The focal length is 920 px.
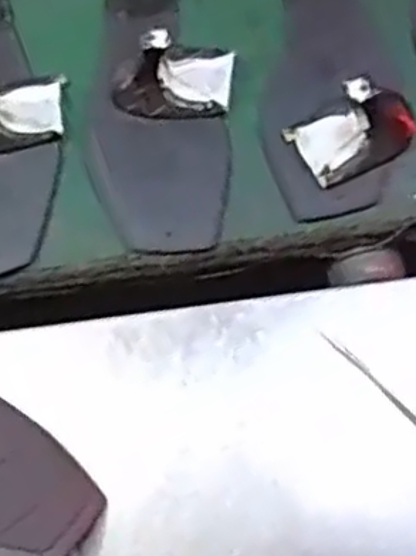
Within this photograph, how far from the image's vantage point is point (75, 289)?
1.701ft

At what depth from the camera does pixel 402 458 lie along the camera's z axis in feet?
2.551

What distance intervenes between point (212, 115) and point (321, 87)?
0.066 meters

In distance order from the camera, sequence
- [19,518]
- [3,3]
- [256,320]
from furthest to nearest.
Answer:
1. [256,320]
2. [3,3]
3. [19,518]

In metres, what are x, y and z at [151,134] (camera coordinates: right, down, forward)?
(-0.032, -0.083, 0.544)

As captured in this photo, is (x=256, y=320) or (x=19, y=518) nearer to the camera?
(x=19, y=518)

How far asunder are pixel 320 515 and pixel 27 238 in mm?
426

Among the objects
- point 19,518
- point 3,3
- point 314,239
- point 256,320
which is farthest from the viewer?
point 256,320

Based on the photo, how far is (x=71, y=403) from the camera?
872 mm

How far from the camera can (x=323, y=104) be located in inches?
20.94

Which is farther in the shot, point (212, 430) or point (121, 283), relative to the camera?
point (212, 430)

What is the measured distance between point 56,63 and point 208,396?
37.1 cm

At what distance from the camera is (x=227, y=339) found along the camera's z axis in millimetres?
823

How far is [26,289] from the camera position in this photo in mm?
520

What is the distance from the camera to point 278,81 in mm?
549

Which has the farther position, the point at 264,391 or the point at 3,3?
the point at 264,391

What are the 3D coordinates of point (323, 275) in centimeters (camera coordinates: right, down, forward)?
(6.5, -0.2, 51.8)

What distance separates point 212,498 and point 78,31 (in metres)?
0.457

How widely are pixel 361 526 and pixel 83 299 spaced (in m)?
0.408

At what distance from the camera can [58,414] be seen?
0.871 metres

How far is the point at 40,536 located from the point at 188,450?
0.437 m

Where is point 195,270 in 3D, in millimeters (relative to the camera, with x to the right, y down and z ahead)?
(-7, -4, 518)

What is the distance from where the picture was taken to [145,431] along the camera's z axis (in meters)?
0.867
